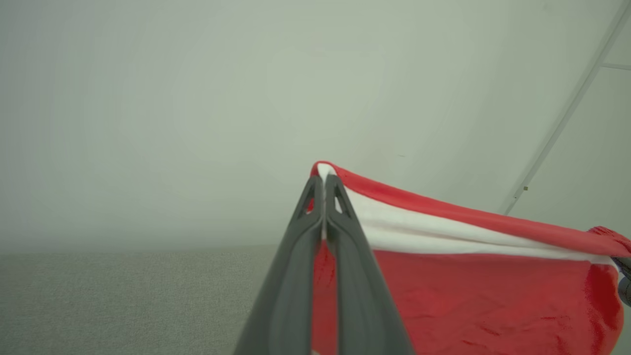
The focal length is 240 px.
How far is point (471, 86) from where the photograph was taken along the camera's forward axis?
77.4 cm

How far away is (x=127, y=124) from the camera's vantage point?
1.386 ft

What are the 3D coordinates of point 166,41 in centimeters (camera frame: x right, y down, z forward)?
(-24.5, -21.2, 38.7)

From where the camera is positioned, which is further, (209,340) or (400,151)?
(400,151)

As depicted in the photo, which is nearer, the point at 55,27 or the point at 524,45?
the point at 55,27

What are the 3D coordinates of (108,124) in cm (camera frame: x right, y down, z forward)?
(-36.4, -8.1, 40.9)

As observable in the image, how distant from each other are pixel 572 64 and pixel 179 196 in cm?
148.1

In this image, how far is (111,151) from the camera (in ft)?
1.407

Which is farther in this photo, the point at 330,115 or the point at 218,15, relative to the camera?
the point at 330,115

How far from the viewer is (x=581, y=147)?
112.3 cm

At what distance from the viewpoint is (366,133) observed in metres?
0.682

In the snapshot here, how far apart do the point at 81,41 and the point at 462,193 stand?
123.6cm

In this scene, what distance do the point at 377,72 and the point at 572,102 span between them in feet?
3.497

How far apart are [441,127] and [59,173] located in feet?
3.215

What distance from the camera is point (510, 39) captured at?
752 mm

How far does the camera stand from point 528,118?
96.0cm

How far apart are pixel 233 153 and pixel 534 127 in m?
1.223

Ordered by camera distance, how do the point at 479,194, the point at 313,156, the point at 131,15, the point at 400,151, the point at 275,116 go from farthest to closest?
1. the point at 479,194
2. the point at 400,151
3. the point at 313,156
4. the point at 275,116
5. the point at 131,15

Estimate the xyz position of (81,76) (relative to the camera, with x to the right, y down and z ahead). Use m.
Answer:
(-0.371, -0.149, 0.361)

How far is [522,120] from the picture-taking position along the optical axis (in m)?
0.951

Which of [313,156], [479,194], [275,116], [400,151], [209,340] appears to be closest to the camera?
[209,340]

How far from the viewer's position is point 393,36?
58.7cm

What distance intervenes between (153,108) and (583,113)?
1.666 m
